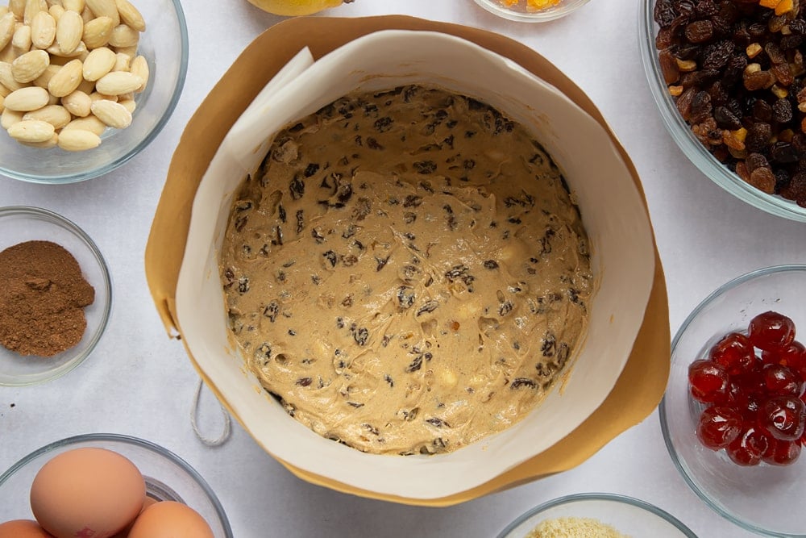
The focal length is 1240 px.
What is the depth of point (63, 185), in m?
0.660
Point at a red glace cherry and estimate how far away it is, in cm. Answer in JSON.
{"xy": [771, 331], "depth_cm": 62.9}
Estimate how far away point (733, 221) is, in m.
0.663
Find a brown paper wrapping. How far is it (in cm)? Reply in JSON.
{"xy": [326, 39], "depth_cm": 55.6}
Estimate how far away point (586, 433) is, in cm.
56.5
